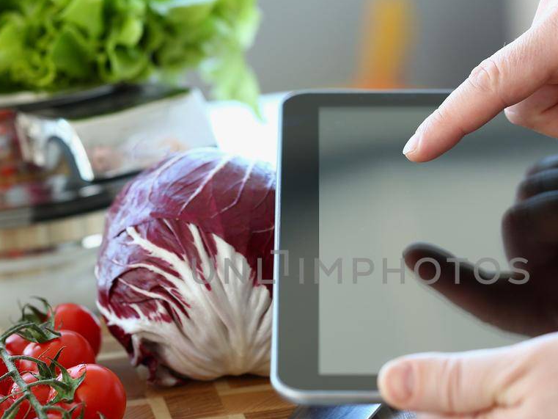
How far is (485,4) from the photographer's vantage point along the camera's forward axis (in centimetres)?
365

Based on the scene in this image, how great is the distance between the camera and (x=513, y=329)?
73cm

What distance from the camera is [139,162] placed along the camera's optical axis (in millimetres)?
1175

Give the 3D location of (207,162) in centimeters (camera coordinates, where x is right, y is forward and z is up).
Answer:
(-6, 92, 4)

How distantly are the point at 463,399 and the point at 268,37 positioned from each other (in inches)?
117

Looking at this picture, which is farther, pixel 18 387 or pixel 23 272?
pixel 23 272

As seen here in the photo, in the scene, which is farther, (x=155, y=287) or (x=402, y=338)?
(x=155, y=287)

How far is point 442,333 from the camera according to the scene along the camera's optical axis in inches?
28.6

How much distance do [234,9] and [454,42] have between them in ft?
7.93

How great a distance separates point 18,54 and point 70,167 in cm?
13

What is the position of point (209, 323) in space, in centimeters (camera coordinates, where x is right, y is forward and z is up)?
(-5, 85, -9)

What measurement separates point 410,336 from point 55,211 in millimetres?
592

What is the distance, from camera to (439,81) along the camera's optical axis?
3662 millimetres

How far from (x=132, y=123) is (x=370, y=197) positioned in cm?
43

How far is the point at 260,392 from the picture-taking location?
0.87 meters

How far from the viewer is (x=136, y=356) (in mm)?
892

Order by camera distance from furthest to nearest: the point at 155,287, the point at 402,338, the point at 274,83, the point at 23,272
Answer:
1. the point at 274,83
2. the point at 23,272
3. the point at 155,287
4. the point at 402,338

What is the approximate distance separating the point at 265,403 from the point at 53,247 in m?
0.44

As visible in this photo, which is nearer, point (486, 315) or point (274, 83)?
point (486, 315)

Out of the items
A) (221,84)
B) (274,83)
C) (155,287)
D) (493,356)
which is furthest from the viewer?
(274,83)

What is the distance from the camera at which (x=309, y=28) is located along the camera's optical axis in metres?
3.50

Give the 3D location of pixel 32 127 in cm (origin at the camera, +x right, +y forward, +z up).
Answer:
(-25, 114, 8)

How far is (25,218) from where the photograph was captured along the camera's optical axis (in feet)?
3.91
